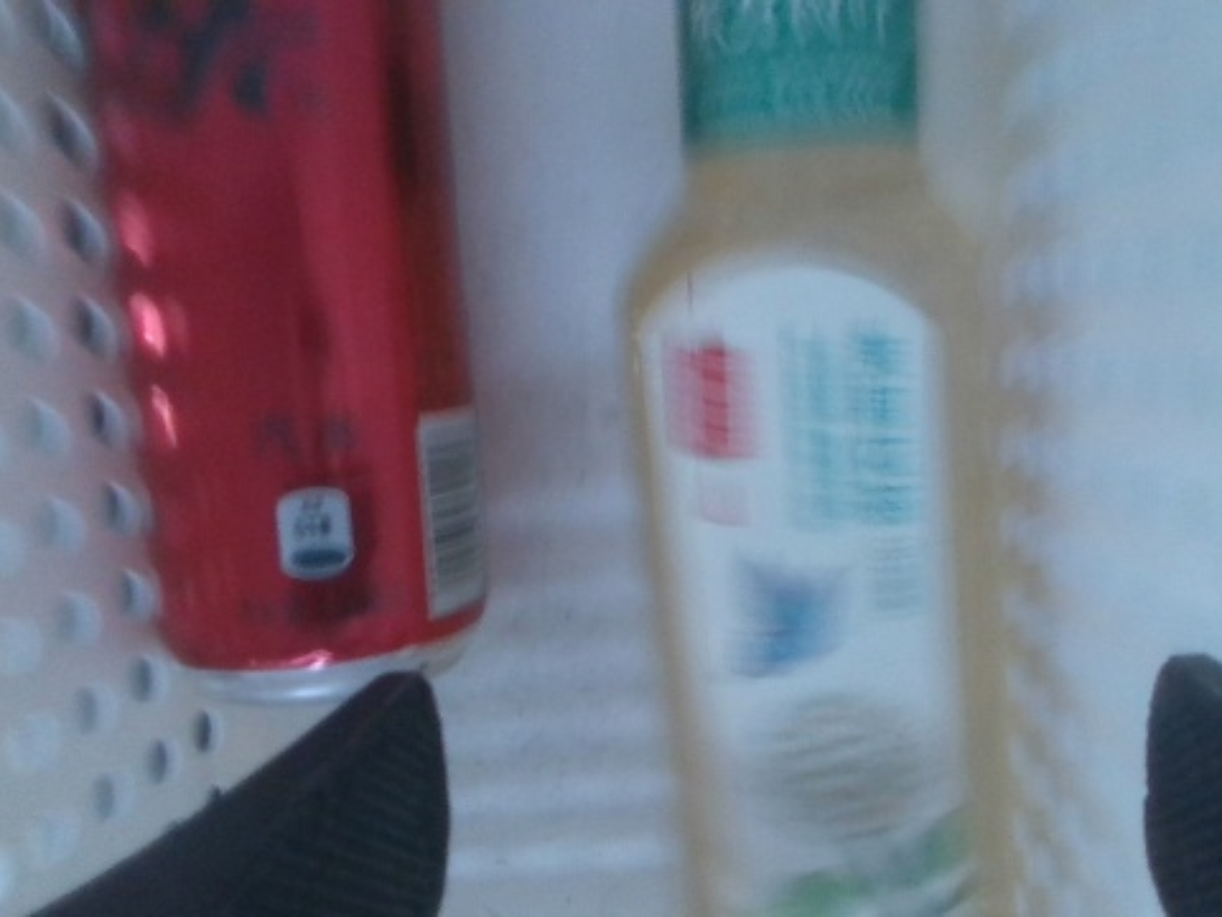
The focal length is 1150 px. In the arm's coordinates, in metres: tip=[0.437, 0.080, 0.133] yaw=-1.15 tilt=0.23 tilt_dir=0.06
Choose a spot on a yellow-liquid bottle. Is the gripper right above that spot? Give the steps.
Yellow-liquid bottle: pixel (808, 485)
Going straight down, the gripper lands at: (754, 616)
Offset right in the image ≈ 0.009 m
Offset up in the image ≈ 0.020 m
Image right, in the arm's axes = (cos(yaw), sin(yaw)) = (cos(-1.15), sin(-1.15)) = (0.408, -0.913)
Image up, in the arm's axes = (-sin(yaw), cos(yaw)) = (0.913, 0.408)
Move = offset right · image right + offset up · image up = 0.009 · (0.408, -0.913) + 0.020 · (0.913, 0.408) = (0.022, 0.000) m
Target = tip + move = (0.437, 0.080) + (0.022, 0.000) = (0.459, 0.080) m
Length of the move = √(0.022² + 0.000²) = 0.022 m
Lined up (within 0.02 m)? 0.022 ≥ 0.02, so no
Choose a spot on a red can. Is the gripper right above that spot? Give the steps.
Red can: pixel (286, 334)
Going straight down, the gripper lands at: (754, 616)
Offset right in the image ≈ -0.067 m
Offset up in the image ≈ 0.044 m
Image right, in the arm's axes = (cos(yaw), sin(yaw)) = (cos(-1.15), sin(-1.15)) = (0.408, -0.913)
Image up, in the arm's axes = (-sin(yaw), cos(yaw)) = (0.913, 0.408)
Move = offset right · image right + offset up · image up = -0.067 · (0.408, -0.913) + 0.044 · (0.913, 0.408) = (0.013, 0.079) m
Target = tip + move = (0.437, 0.080) + (0.013, 0.079) = (0.450, 0.159) m
Length of the move = √(0.013² + 0.079²) = 0.080 m
Lined up (within 0.02 m)? 0.080 ≥ 0.02, so no
